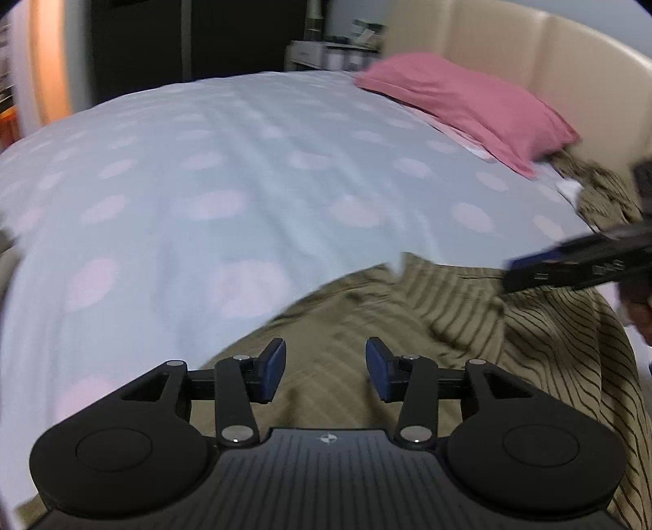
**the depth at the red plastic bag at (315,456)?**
Red plastic bag not visible.

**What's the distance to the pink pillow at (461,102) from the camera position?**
66.8 centimetres.

